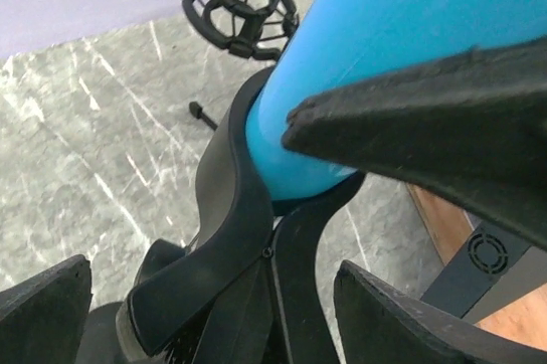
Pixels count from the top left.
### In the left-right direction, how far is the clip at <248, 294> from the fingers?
That's 1 cm to the right.

